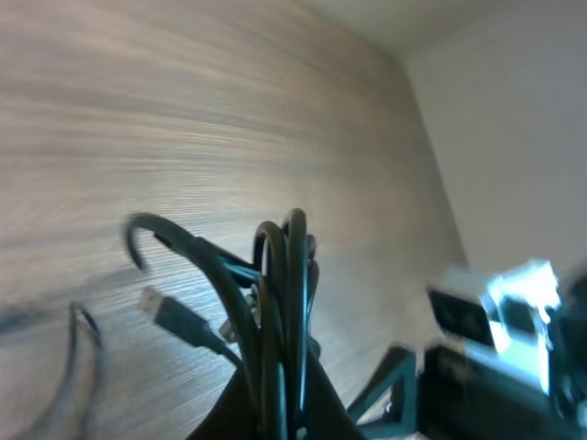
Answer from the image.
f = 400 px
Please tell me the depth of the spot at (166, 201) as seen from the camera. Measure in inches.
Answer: 13
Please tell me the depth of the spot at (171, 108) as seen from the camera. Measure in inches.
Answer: 14
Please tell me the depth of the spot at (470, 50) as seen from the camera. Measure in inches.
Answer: 34
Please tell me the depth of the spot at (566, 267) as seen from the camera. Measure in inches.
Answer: 31
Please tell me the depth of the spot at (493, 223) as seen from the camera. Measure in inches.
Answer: 34
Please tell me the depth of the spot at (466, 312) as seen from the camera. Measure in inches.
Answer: 9
